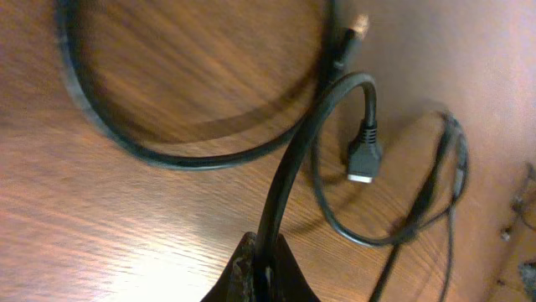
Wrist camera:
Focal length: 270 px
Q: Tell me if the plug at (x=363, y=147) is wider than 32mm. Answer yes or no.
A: No
